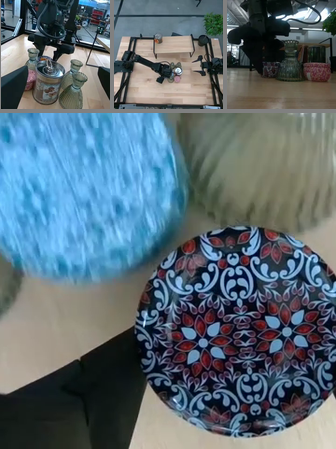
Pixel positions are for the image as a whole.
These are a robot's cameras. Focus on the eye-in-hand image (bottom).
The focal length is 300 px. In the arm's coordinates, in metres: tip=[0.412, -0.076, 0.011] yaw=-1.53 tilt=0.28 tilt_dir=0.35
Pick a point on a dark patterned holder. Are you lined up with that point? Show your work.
Dark patterned holder: at (245, 331)
Going straight down, the gripper lands at: (236, 336)
Error right in the picture ≈ 0.002 m
Error up in the picture ≈ 0.008 m
Picture right, in the arm's axes = (cos(yaw), sin(yaw)) = (cos(-1.53), sin(-1.53)) = (0.041, -0.999)
Picture up, in the arm's axes = (-sin(yaw), cos(yaw)) = (0.999, 0.041)
Move = error right × picture right + error up × picture up = 0.002 × (0.041, -0.999) + 0.008 × (0.999, 0.041) = (0.008, -0.002) m
New position = tip + move = (0.412, -0.076) + (0.008, -0.002) = (0.420, -0.078) m
Length of the move = √(0.008² + (-0.002)²) = 0.008 m
Lined up (within 0.02 m)? 0.008 < 0.02, so yes
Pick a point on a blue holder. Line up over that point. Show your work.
Blue holder: at (71, 192)
Going straight down, the gripper lands at: (236, 336)
Error right in the picture ≈ -0.047 m
Error up in the picture ≈ 0.047 m
Picture right, in the arm's axes = (cos(yaw), sin(yaw)) = (cos(-1.53), sin(-1.53)) = (0.041, -0.999)
Picture up, in the arm's axes = (-sin(yaw), cos(yaw)) = (0.999, 0.041)
Move = error right × picture right + error up × picture up = -0.047 × (0.041, -0.999) + 0.047 × (0.999, 0.041) = (0.045, 0.049) m
New position = tip + move = (0.412, -0.076) + (0.045, 0.049) = (0.457, -0.027) m
Length of the move = √(0.045² + 0.049²) = 0.067 m
Lined up before moving (within 0.02 m)? 0.067 ≥ 0.02, so no
